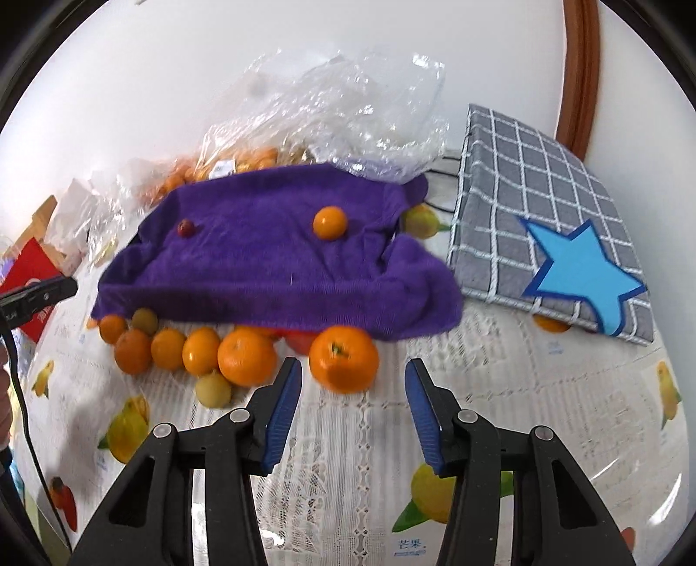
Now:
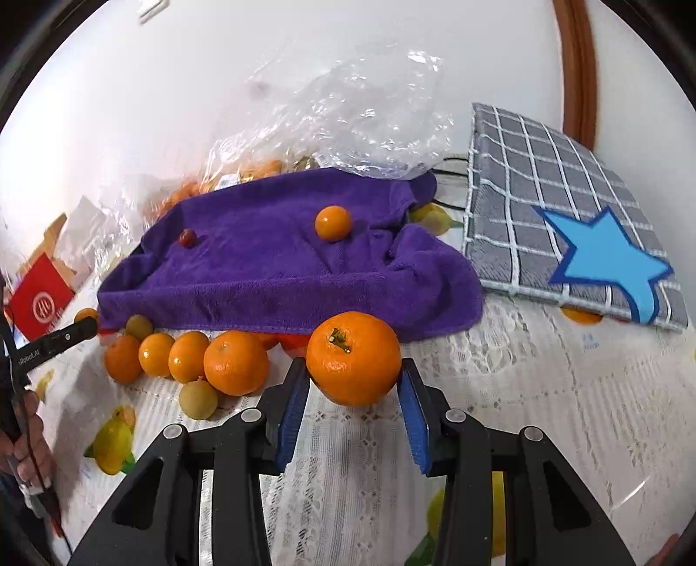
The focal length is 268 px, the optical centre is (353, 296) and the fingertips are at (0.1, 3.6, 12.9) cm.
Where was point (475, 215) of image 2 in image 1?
[462, 223]
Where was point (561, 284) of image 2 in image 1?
[534, 297]
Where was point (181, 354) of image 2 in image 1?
[194, 351]
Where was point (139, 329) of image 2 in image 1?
[146, 322]
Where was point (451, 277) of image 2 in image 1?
[436, 286]
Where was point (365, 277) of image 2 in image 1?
[362, 286]
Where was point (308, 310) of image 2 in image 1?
[309, 309]
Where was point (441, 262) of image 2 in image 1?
[428, 274]
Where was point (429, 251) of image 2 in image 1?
[418, 264]
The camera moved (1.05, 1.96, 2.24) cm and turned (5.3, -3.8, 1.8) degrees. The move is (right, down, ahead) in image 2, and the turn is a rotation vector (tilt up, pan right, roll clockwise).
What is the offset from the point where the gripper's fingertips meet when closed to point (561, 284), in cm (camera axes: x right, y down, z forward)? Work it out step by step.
In image 1: (534, 297)
Lens distortion: too large to triangulate
Depth by eye ~ 13.8 cm
Right of the camera ~ 13.8 cm
Down from the camera ~ -0.8 cm
Offset = (right, down, depth) - fingertips = (13.8, -0.8, 13.8) - (0.1, 3.6, 12.9) = (13.7, -4.4, 0.9) cm
Between the fingers? no
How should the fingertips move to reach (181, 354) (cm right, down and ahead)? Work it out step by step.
In image 1: (194, 351)
Lens distortion: too large to triangulate
Depth by eye ~ 14.0 cm
Right of the camera ~ -10.8 cm
Down from the camera ~ 3.6 cm
Offset = (right, down, depth) - fingertips = (-10.8, 3.6, 14.0) - (0.1, 3.6, 12.9) = (-10.9, 0.0, 1.1) cm
Between the fingers? no
